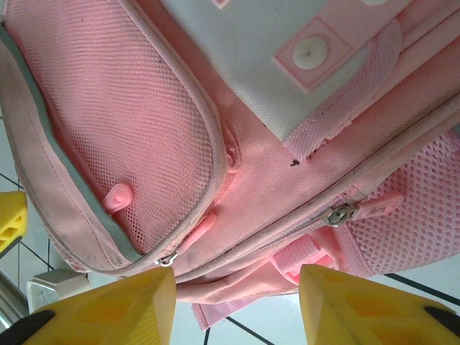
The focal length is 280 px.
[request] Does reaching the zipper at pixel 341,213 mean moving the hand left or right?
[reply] right
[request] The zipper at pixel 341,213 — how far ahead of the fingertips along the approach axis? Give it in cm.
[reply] approximately 4.0 cm
